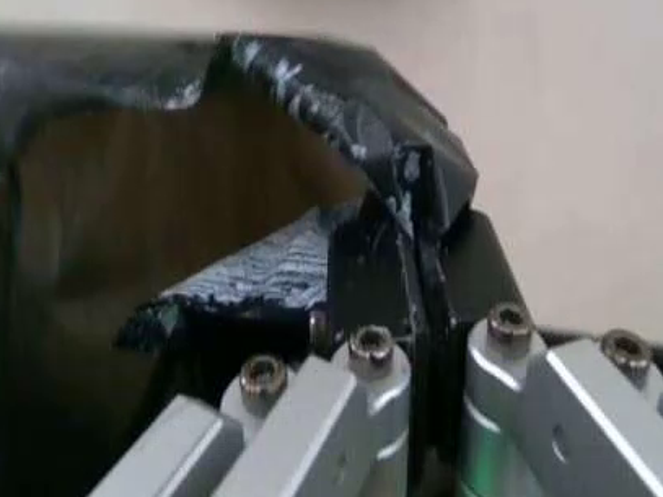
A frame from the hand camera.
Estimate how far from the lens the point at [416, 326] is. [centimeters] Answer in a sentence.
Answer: From where the picture was taken, the point at [416, 326] is about 9.6 cm away.
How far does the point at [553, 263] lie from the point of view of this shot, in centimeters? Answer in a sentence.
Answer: From where the picture was taken, the point at [553, 263] is about 55.3 cm away.
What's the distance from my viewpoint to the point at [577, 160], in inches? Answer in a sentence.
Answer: The estimated depth of the point at [577, 160] from the camera is 19.8 in.
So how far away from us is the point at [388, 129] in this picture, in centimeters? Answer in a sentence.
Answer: The distance from the camera to the point at [388, 129] is 11.6 cm.
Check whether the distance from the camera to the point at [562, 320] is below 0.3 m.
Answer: no
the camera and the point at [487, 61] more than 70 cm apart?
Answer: no
